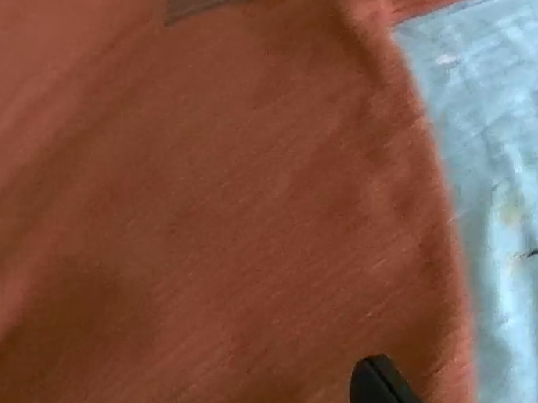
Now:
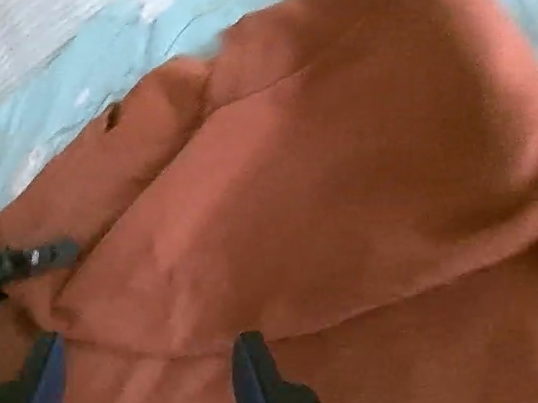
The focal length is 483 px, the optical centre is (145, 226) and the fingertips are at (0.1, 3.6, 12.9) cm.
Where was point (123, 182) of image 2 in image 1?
[9, 10]
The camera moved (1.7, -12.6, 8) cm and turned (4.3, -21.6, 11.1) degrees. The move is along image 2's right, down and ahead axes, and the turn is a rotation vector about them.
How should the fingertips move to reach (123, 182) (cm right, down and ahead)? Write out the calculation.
In image 1: (9, 10)
Lens distortion: too large to triangulate
Depth ≈ 37.7 cm
Right of the camera = (x - centre x) * depth / focal length = (123 - 145) * 37.7 / 483 = -1.7 cm
Down from the camera = (y - centre y) * depth / focal length = (182 - 226) * 37.7 / 483 = -3.4 cm
From the fingertips = (right, down, depth) - fingertips = (-1.7, -3.4, 37.7) - (0.1, 3.6, 12.9) = (-1.8, -7.0, 24.8) cm
Would closing now pinch that exact spot? no
